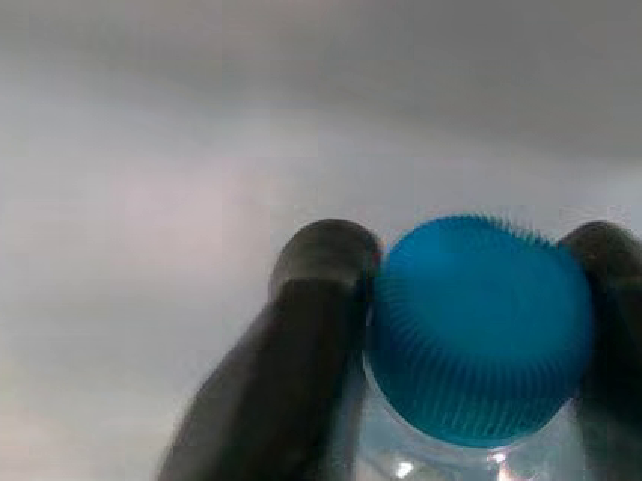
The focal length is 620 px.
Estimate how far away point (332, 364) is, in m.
0.066
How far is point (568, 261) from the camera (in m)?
0.085
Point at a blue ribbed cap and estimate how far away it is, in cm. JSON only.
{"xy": [479, 350], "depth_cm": 7.5}
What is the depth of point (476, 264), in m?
0.081
